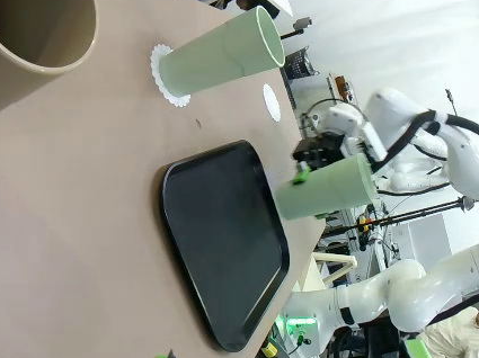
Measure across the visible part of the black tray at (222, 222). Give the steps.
Physical size ≈ 26.4 cm
Edge pixels: (200, 154), (256, 324)
Size in the image = √((256 - 200)² + (324 - 154)²) = 179 px
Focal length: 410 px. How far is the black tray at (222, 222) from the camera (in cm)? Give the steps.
Distance = focal length × physical size / size in the image = 410 × 26.4 / 179 = 60.5 cm
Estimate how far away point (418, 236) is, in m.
2.54
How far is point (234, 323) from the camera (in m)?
0.56
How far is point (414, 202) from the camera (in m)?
2.59
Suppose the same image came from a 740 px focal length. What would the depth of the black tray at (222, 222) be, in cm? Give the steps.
Distance = focal length × physical size / size in the image = 740 × 26.4 / 179 = 109.1 cm
